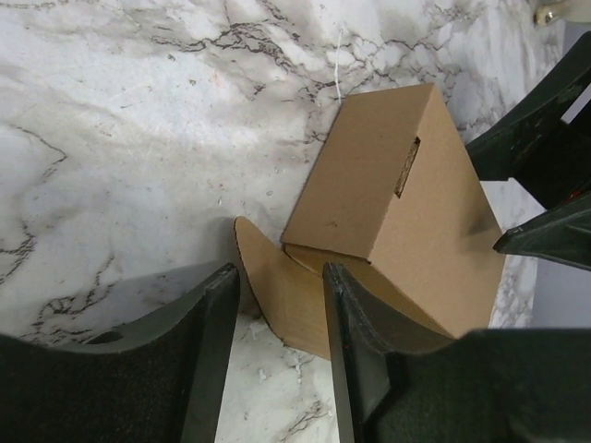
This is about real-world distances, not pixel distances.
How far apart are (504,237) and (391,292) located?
0.262 ft

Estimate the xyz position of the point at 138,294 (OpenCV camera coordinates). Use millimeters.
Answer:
(-59, 25, 131)

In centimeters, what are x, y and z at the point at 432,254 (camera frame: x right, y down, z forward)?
(6.7, 1.4, 18.1)

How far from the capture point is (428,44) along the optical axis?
0.26 m

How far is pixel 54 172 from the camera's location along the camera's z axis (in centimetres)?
10.9

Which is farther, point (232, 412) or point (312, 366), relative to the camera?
point (312, 366)

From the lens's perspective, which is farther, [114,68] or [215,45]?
[215,45]

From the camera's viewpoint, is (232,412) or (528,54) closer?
(232,412)

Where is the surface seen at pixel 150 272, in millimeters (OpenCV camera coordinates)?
(-55, 17, 134)

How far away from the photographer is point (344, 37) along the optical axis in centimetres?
19.7

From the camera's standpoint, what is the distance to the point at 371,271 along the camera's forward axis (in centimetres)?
14.9

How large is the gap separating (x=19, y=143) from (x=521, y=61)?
20.03 inches

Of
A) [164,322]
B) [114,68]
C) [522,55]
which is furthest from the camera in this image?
[522,55]

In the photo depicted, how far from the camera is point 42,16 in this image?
0.10 meters

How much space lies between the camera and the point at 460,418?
3.7cm

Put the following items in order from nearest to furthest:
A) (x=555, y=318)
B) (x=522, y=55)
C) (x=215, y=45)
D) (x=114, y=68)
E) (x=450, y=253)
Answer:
(x=114, y=68)
(x=215, y=45)
(x=450, y=253)
(x=522, y=55)
(x=555, y=318)

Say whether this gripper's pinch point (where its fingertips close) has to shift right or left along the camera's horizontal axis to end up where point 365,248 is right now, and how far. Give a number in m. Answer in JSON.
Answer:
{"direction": "right", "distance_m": 0.033}

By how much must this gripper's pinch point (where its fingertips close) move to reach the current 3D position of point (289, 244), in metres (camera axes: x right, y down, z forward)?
(0.003, -0.010, 0.022)

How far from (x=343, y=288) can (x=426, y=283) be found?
84 millimetres

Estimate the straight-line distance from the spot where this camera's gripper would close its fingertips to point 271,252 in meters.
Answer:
0.02

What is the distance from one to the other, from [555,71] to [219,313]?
255 mm

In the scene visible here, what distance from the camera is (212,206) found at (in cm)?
15.0

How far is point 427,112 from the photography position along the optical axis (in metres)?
0.16

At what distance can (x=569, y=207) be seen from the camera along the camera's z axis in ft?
0.62

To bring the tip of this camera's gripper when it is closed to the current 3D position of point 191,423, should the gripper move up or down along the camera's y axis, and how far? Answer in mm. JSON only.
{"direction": "down", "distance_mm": 27}

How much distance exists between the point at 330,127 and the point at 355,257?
0.08 m

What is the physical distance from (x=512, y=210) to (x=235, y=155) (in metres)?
0.44
